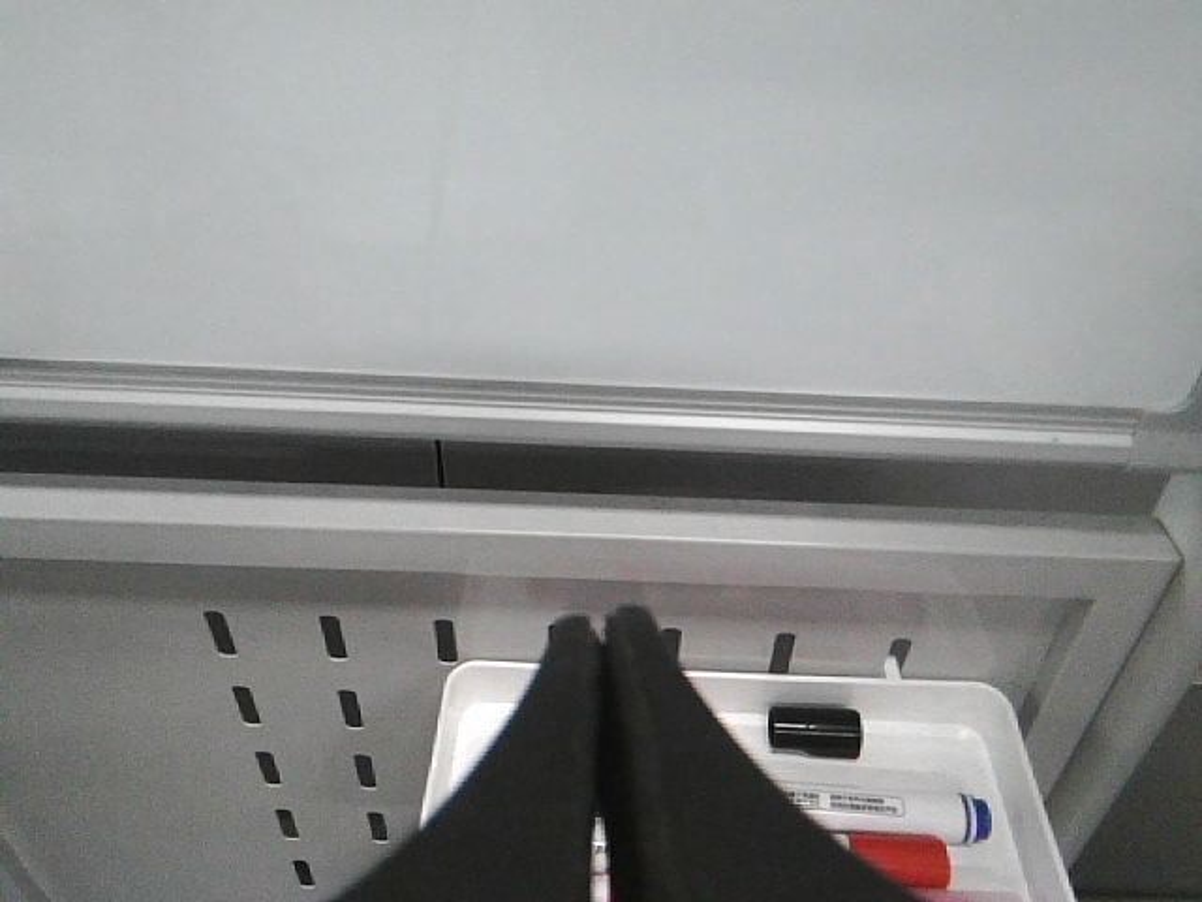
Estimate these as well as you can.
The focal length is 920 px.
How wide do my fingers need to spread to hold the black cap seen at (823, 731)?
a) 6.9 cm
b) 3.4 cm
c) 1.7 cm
c)

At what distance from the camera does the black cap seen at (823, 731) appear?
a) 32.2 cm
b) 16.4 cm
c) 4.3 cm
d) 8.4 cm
a)

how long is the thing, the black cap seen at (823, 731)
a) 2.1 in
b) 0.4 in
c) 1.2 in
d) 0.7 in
c)

